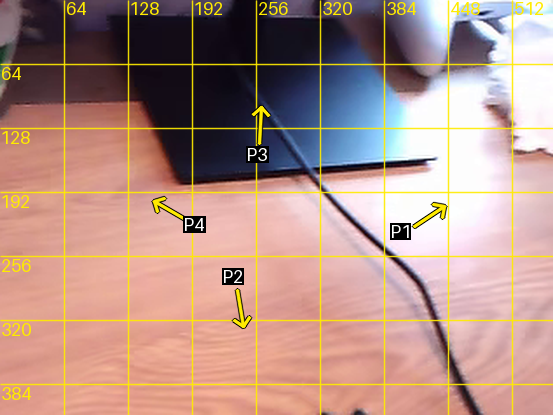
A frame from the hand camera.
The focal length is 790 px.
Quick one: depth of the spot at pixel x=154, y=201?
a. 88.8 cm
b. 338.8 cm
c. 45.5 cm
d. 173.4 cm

c

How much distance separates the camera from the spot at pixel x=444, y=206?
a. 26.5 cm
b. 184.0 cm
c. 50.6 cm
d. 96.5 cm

c

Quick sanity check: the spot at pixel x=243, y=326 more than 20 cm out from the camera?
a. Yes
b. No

a

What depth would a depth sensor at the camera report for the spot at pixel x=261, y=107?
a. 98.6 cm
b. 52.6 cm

b

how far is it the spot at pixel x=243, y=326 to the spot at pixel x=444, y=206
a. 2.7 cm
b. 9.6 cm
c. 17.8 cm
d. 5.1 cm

c

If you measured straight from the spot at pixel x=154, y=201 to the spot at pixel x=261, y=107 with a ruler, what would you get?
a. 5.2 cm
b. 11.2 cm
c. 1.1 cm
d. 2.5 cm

b

